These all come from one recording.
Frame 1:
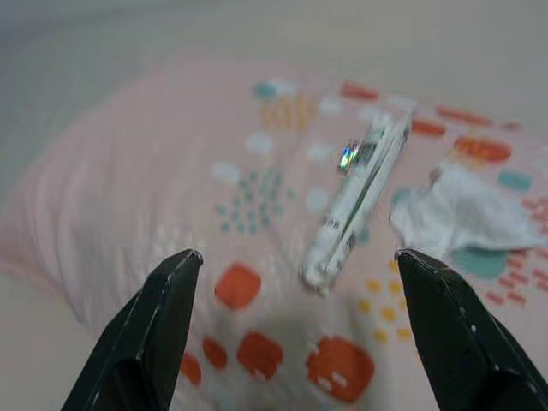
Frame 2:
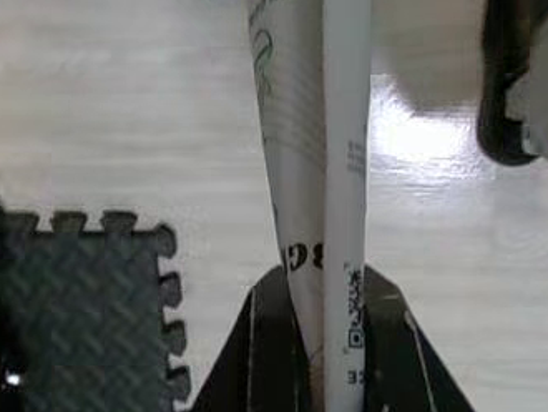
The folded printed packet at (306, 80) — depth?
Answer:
Estimated at 7.9 cm.
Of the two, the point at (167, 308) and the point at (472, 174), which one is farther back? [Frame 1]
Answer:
The point at (472, 174) is further away.
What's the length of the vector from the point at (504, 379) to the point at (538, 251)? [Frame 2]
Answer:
It comes to 12.6 cm.
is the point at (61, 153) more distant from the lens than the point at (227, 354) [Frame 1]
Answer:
yes
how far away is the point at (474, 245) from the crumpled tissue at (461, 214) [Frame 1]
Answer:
Straight line: 2.0 cm.
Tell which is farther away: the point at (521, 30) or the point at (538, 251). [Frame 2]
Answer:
The point at (538, 251), I'd say.
